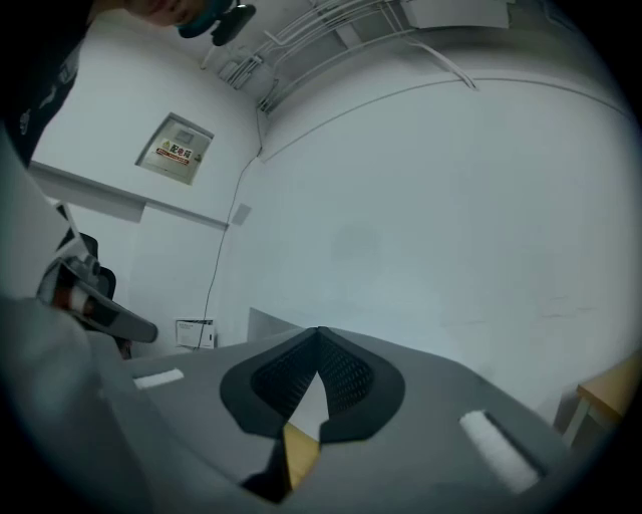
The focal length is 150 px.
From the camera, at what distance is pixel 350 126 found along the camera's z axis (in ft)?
2.42

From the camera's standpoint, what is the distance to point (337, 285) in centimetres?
59.0

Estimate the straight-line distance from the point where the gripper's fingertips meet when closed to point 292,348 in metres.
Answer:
0.03

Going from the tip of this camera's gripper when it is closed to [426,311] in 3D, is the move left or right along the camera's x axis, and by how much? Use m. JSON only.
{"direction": "right", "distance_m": 0.333}

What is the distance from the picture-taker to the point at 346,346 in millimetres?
82

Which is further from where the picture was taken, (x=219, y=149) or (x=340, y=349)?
(x=219, y=149)

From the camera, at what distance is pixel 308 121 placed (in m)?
1.01

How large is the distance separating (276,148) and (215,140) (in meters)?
0.58

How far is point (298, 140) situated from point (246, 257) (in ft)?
3.25

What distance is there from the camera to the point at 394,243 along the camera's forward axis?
19.47 inches

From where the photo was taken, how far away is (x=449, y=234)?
0.39 meters

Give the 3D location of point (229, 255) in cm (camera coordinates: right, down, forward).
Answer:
(-77.6, 1.2, 118.9)

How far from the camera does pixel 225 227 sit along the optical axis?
117.1 centimetres

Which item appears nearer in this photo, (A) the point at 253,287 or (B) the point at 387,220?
(B) the point at 387,220

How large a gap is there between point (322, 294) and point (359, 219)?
344 mm

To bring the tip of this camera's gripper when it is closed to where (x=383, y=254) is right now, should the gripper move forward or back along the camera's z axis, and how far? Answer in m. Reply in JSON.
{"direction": "forward", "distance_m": 0.403}

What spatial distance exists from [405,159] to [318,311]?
2.413 feet

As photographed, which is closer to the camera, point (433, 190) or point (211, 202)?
point (433, 190)

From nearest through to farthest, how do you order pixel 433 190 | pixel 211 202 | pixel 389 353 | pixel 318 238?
pixel 389 353 → pixel 433 190 → pixel 318 238 → pixel 211 202

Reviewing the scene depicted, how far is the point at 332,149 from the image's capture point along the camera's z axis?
2.545 feet

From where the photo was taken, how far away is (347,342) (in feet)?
0.29

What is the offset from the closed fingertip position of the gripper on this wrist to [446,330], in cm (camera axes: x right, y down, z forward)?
(38.2, 17.4, 23.6)

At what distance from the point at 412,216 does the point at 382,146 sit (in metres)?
0.39

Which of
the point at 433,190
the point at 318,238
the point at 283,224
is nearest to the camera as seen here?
the point at 433,190

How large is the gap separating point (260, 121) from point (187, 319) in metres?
2.14

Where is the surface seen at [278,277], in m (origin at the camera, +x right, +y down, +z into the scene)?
(-0.225, 0.127, 0.801)

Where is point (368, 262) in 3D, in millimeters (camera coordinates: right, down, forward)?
(177, 30, 537)
